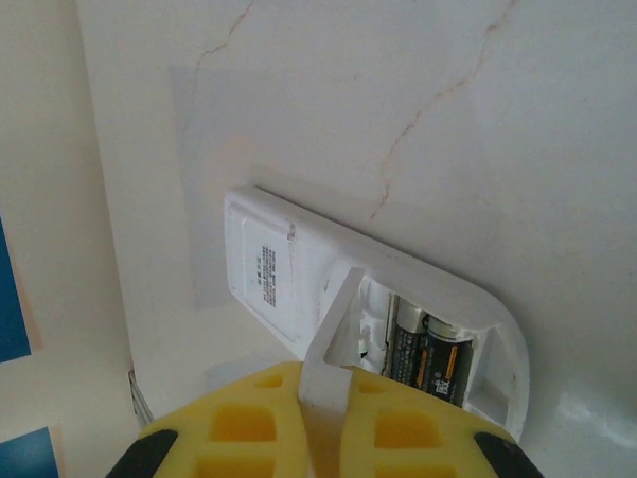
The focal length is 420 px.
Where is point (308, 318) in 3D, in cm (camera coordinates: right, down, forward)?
(-0.3, 2.7, 14.4)

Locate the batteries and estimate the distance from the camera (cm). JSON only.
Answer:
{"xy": [434, 364], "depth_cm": 10.2}

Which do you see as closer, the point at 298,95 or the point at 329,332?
the point at 329,332

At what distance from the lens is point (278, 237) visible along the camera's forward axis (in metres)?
0.153

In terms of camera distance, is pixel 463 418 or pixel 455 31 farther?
pixel 455 31

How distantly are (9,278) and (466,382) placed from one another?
670 millimetres

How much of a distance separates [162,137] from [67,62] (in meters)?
0.388

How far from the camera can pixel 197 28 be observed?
0.223 meters

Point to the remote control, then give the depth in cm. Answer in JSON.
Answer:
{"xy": [300, 300], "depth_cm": 14.7}

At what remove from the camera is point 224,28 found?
0.197 metres

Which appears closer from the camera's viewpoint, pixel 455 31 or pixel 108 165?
pixel 455 31

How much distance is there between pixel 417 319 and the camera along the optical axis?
103 mm

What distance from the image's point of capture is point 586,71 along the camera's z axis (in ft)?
0.252

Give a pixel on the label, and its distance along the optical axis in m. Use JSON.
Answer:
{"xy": [261, 266], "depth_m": 0.168}

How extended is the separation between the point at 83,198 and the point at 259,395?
642mm

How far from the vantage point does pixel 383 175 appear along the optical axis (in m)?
0.126

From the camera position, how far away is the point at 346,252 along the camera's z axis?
0.398ft

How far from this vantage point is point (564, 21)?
0.257 feet

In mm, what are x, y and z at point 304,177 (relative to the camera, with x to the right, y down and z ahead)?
(-5, -24, 161)

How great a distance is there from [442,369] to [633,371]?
0.038 metres
